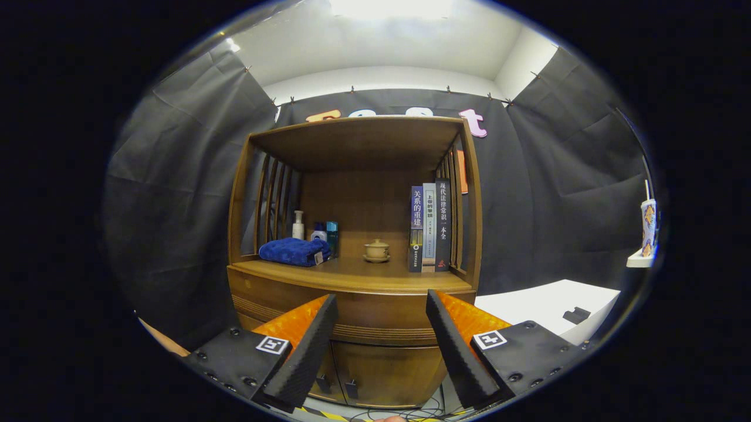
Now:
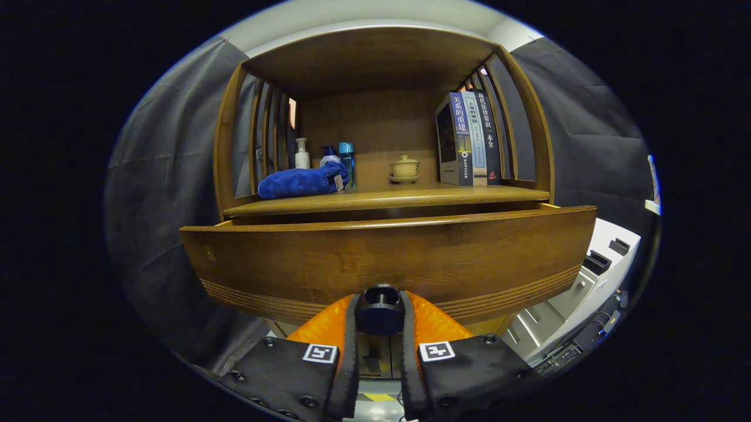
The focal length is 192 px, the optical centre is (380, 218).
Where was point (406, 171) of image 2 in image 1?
[376, 253]
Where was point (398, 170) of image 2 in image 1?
[370, 251]
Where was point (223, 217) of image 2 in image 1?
[230, 269]
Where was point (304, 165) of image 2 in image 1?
[299, 235]
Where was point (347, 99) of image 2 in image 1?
[341, 178]
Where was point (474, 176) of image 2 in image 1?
[423, 265]
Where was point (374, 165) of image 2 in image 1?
[355, 242]
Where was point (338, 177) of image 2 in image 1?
[318, 254]
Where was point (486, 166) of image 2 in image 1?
[435, 256]
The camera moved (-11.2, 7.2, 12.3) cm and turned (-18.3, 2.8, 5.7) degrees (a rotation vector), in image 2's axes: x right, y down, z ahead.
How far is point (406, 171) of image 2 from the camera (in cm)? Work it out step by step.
Same point in image 1: (376, 253)
Lens distortion: too large to triangulate
Estimated depth ≈ 49.2 cm
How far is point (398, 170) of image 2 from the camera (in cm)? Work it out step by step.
Same point in image 1: (370, 251)
Lens distortion: too large to triangulate
Estimated depth ≈ 49.7 cm
